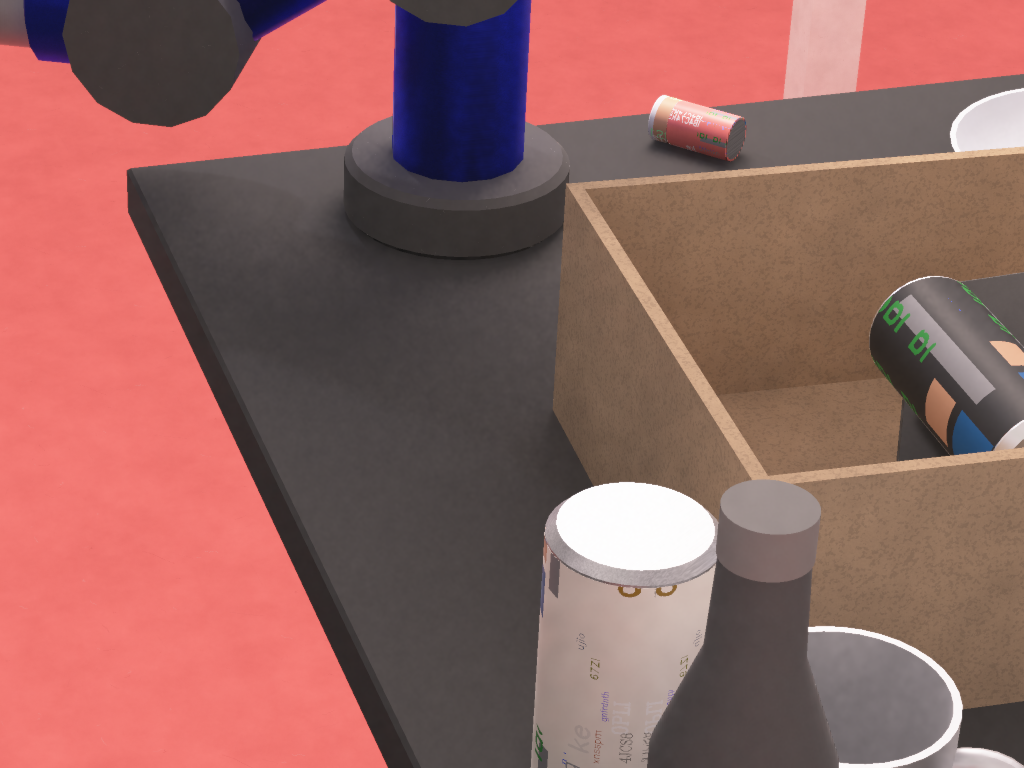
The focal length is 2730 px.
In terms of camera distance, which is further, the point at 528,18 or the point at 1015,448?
the point at 528,18

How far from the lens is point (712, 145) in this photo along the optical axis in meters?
1.535

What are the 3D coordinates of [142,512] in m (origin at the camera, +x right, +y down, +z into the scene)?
(-0.353, 0.123, 2.610)

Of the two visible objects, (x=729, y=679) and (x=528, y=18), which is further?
(x=528, y=18)

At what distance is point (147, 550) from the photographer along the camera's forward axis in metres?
2.555

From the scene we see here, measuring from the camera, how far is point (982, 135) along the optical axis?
60.30 inches

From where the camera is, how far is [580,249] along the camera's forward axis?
1229 mm

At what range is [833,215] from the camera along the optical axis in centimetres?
128.0

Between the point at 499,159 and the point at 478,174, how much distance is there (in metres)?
0.014

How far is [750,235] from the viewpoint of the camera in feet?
4.179

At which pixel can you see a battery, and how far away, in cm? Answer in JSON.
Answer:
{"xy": [697, 128], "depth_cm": 153.7}

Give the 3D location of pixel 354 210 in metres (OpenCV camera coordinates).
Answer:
(-0.083, -0.092, 1.446)

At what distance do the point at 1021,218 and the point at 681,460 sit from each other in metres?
0.285

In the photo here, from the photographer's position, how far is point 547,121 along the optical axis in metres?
3.408

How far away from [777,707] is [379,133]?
70.6 cm

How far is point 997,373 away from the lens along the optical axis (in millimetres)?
1120

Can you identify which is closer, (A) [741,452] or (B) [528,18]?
(A) [741,452]

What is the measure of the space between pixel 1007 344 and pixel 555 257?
35.1 centimetres
